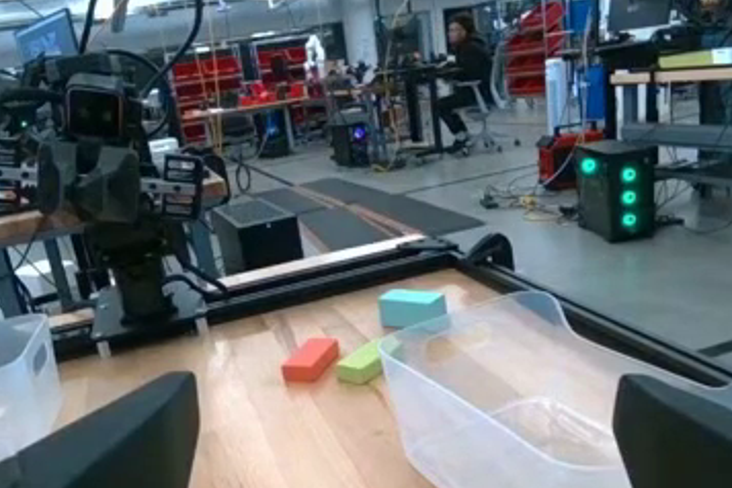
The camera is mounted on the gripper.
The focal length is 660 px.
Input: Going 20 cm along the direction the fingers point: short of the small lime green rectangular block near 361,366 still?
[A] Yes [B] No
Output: A
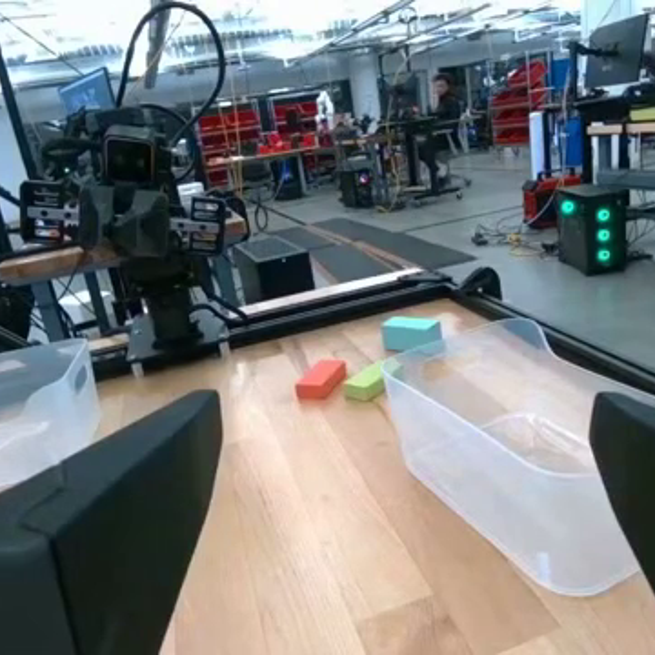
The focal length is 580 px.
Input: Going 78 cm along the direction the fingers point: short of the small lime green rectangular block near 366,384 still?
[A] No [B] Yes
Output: A
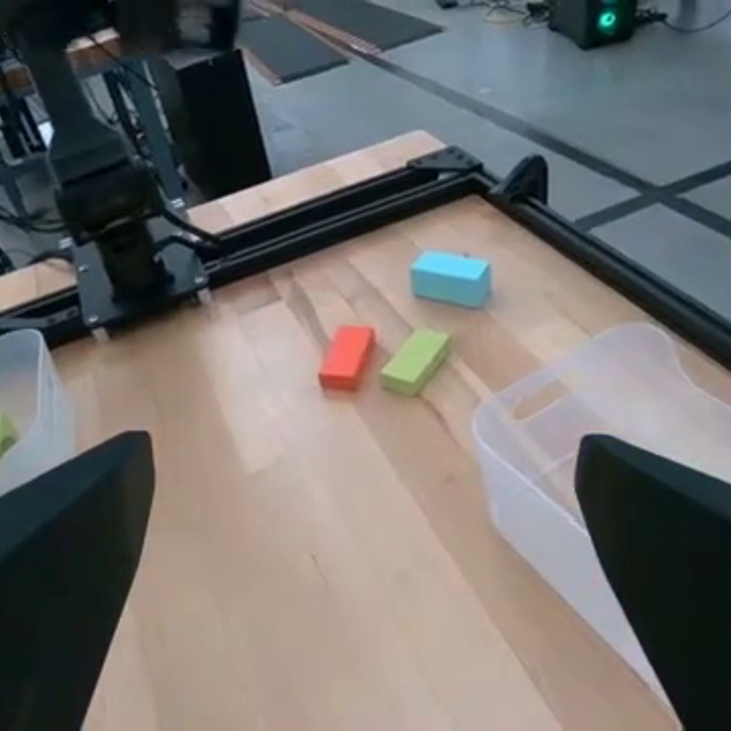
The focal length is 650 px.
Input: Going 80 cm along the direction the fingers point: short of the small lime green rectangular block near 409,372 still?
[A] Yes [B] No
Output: B
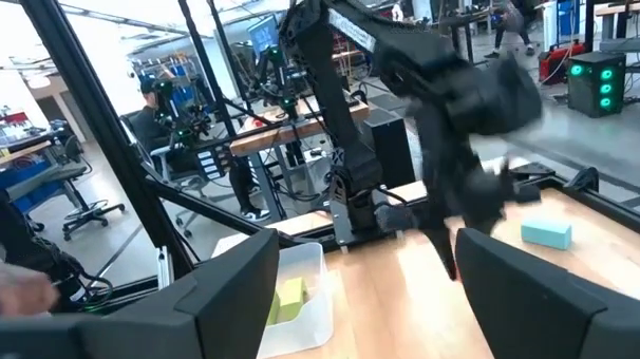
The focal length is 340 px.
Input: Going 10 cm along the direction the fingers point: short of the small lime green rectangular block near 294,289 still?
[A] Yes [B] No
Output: A
